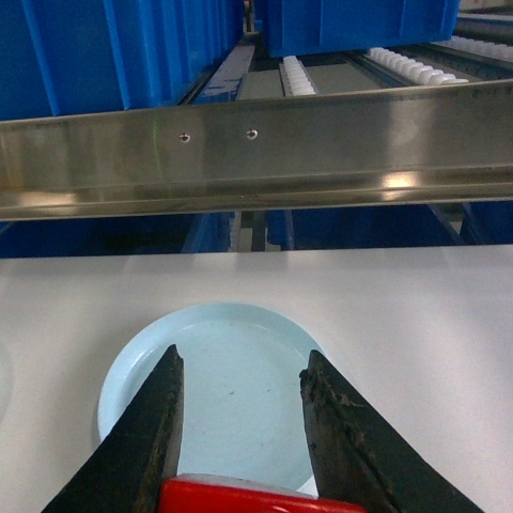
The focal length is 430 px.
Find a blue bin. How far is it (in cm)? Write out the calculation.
Location: (300, 27)
Endpoints: (264, 28), (453, 28)
Apparent size = 453 - 264 = 189 px
Real size ~ 32.7 cm
Distance from the camera = focal length * real size / apparent size = 430 * 32.7 / 189 = 74.4 cm
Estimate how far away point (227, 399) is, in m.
0.342
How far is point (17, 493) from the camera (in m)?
0.306
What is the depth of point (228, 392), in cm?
34.6
